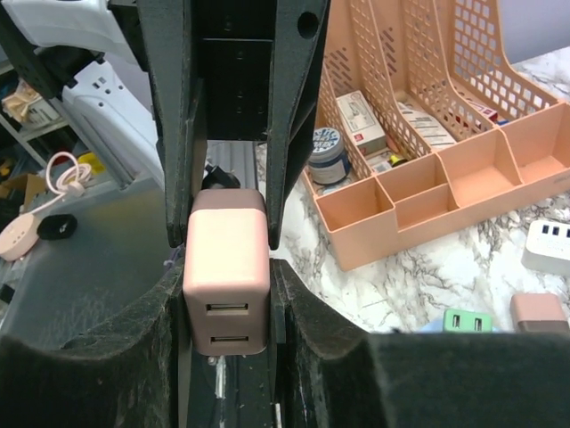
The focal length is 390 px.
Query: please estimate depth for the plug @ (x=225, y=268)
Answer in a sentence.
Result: Along the camera's viewing axis, the plug @ (x=225, y=268) is 108 millimetres out.
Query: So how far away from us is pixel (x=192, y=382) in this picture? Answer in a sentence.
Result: The camera is separated from pixel (x=192, y=382) by 478 millimetres.
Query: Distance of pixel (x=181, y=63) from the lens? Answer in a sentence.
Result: Looking through the camera, pixel (x=181, y=63) is about 134 millimetres away.
